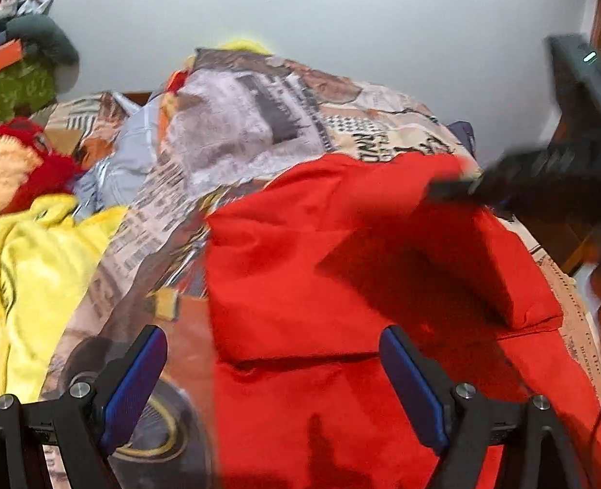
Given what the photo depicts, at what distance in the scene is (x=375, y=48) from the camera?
116.9 cm

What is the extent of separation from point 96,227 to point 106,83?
1305 millimetres

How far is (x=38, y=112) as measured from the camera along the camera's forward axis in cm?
59.5

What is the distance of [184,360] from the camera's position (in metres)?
0.225

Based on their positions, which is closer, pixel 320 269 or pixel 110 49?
pixel 320 269

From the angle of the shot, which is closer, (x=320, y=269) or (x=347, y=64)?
(x=320, y=269)

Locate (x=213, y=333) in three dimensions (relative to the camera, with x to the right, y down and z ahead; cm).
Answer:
(-7.7, 8.1, 25.1)

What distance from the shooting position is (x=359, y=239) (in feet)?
1.114

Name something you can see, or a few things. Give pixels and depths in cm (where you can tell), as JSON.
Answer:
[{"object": "yellow garment", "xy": [25, 286], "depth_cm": 17.7}, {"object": "cluttered green box", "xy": [6, 92]}, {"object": "newspaper-print cover", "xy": [253, 126], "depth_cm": 45.7}, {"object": "large red garment", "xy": [345, 305], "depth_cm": 27.0}]

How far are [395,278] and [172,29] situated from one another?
54.34 inches

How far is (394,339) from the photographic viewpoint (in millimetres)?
102

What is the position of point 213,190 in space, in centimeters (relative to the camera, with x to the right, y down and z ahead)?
(-13.2, -8.2, 43.2)

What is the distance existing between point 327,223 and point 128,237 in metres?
0.250

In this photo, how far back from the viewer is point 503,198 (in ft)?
0.492

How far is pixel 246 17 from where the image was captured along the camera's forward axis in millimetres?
1006

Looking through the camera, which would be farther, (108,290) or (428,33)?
(428,33)

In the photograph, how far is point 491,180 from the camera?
149 millimetres

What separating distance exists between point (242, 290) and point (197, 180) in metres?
0.238
